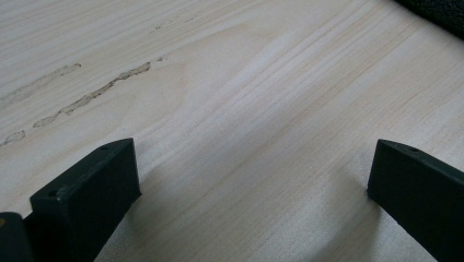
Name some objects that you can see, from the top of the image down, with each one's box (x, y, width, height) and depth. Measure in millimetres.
black textured object: [24, 139, 117, 123], 63 mm
black textured object: [368, 140, 96, 121], 69 mm

